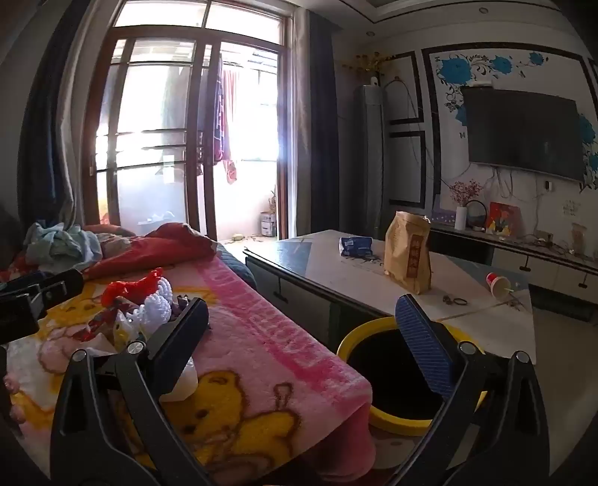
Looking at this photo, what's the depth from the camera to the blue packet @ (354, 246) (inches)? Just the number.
42.1
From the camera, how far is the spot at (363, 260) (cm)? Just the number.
101.6
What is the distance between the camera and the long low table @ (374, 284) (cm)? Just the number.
76.8
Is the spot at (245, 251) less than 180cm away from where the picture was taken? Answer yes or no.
yes
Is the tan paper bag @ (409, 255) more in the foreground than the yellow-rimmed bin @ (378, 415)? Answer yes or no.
no
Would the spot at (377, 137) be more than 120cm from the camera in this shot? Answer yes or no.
yes
